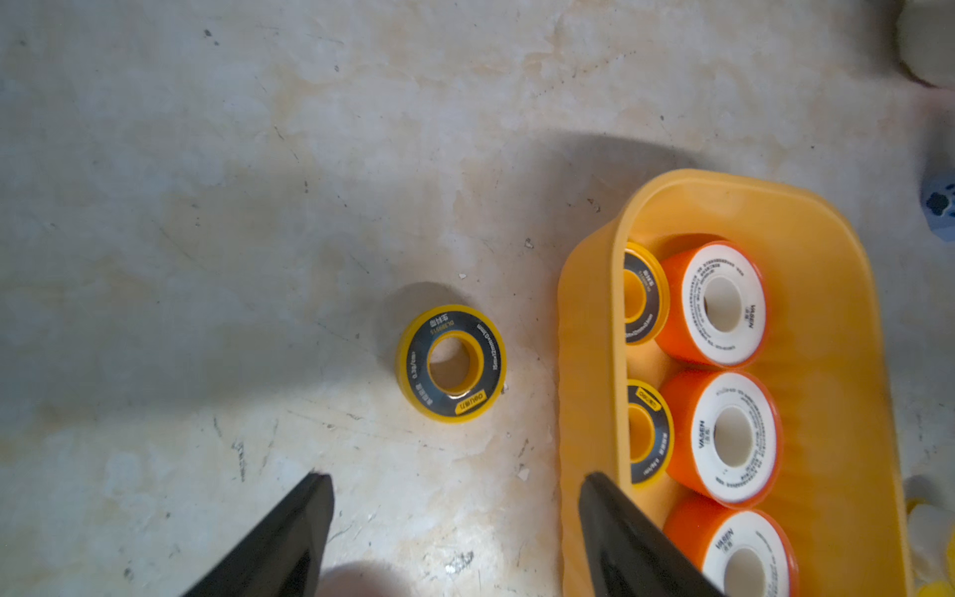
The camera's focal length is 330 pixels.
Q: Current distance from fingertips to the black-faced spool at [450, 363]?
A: Approx. 3.4 inches.
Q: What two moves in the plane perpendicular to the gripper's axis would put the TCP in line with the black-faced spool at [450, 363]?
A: 0.3 inches left / 0.9 inches down.
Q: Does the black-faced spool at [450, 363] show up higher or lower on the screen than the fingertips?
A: Higher.
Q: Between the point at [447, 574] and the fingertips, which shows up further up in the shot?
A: The fingertips.
